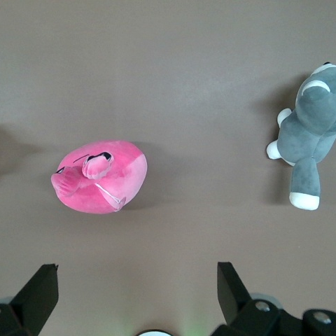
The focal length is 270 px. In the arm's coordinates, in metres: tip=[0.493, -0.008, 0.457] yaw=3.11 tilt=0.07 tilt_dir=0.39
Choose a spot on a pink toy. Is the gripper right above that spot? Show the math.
Pink toy: at (101, 176)
Going straight down, the gripper lands at: (162, 165)
Offset right in the image: about -0.094 m
Offset up in the image: about 0.007 m (measured in the arm's xy plane; from this camera angle, the point appears below the landing spot)
Image right, in the arm's axes = (cos(yaw), sin(yaw)) = (cos(3.11), sin(3.11)) = (-1.000, 0.032)
Image up, in the arm's axes = (-sin(yaw), cos(yaw)) = (-0.032, -1.000)
Move = offset right * image right + offset up * image up = -0.094 * (-1.000, 0.032) + 0.007 * (-0.032, -1.000) = (0.094, -0.010) m
Target = tip + move = (0.493, -0.008) + (0.094, -0.010) = (0.587, -0.018) m
Length of the move = sqrt(0.094^2 + (-0.010)^2) = 0.095 m
Lined up (within 0.02 m)? 0.095 >= 0.02, so no
